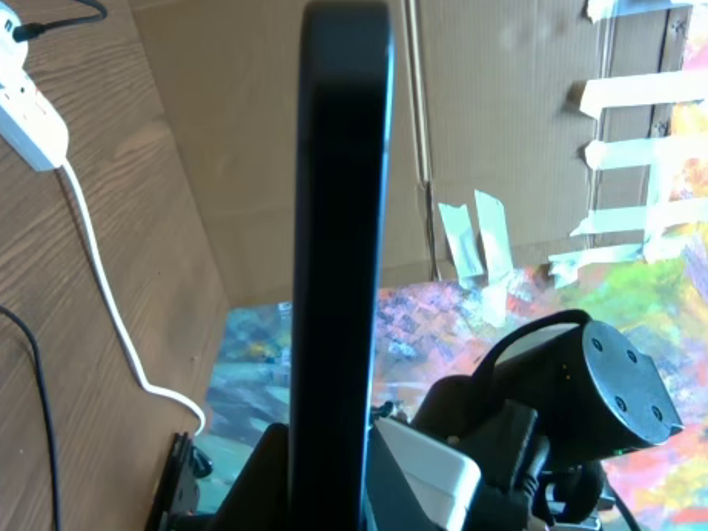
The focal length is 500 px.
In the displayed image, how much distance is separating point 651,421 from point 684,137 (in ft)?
2.918

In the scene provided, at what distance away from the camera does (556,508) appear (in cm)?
28.1

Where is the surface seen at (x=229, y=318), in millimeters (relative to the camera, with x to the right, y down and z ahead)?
(-277, 118, 1087)

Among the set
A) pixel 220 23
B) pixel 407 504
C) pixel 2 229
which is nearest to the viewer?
pixel 407 504

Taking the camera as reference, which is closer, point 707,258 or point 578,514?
point 578,514

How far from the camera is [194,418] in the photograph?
0.759m

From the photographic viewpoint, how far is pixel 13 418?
1.243 ft

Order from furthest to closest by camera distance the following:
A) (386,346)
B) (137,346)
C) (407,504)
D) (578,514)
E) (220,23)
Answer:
(386,346) → (220,23) → (137,346) → (578,514) → (407,504)

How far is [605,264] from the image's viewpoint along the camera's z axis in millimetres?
1062

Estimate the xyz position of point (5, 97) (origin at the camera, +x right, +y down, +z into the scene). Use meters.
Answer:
(-0.295, -0.143, 0.393)

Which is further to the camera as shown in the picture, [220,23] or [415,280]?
[415,280]

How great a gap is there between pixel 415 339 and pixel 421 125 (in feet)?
1.560

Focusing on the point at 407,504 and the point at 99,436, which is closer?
the point at 407,504

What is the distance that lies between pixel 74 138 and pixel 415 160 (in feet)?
1.890

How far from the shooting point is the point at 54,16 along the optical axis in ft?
1.758

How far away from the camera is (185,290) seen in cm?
80.6

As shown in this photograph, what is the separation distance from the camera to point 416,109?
0.877 meters

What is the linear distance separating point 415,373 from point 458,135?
0.553 metres

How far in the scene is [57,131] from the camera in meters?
0.461

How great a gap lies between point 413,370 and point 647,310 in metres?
0.507

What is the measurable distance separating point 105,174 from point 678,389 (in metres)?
1.303

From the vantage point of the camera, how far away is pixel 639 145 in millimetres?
938

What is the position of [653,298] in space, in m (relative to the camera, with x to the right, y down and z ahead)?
(0.623, 0.070, 1.109)
